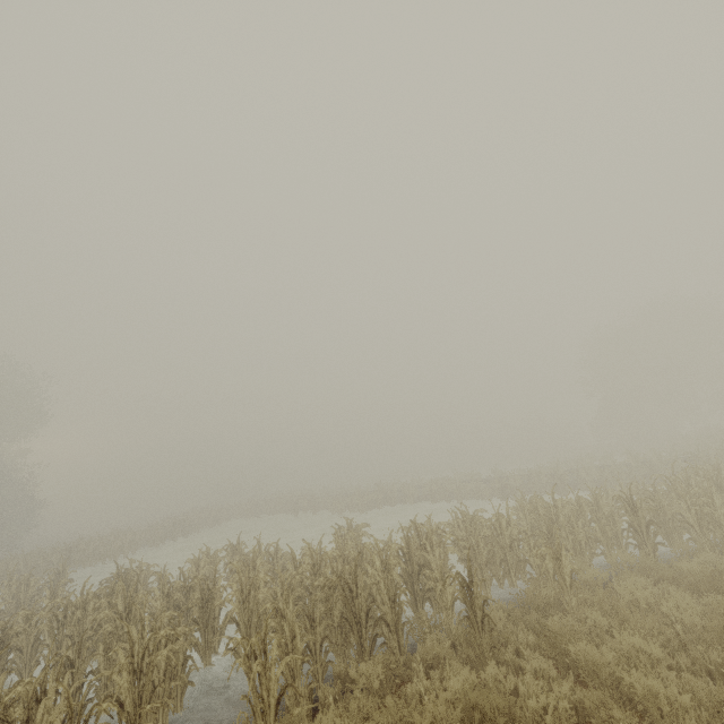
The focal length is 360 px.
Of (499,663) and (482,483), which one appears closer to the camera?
(499,663)

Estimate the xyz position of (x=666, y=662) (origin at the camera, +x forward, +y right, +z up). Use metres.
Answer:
(4.93, 4.16, -4.09)

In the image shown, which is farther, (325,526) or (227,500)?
(227,500)

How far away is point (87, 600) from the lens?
8.69 metres

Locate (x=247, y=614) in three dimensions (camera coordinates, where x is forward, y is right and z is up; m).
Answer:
(7.14, -2.26, -4.98)

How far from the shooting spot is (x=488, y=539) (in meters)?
9.94

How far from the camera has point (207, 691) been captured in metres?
6.80

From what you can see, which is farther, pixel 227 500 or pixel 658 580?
pixel 227 500

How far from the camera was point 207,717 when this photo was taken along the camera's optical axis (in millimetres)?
5984

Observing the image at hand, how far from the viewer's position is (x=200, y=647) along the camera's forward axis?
7.65m

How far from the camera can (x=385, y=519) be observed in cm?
2533

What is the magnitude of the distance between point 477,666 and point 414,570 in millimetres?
2582

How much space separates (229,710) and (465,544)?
5851 mm

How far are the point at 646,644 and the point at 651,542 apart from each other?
5388 millimetres

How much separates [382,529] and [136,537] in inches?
762

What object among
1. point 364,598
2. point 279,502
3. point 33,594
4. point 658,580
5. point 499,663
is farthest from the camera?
point 279,502

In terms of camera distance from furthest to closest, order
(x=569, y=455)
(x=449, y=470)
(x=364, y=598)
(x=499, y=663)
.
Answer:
(x=449, y=470) > (x=569, y=455) > (x=364, y=598) > (x=499, y=663)

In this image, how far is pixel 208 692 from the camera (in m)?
6.76

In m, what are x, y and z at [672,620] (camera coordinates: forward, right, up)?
(6.10, 5.23, -4.36)

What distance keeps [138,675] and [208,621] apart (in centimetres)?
308

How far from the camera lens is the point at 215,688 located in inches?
271
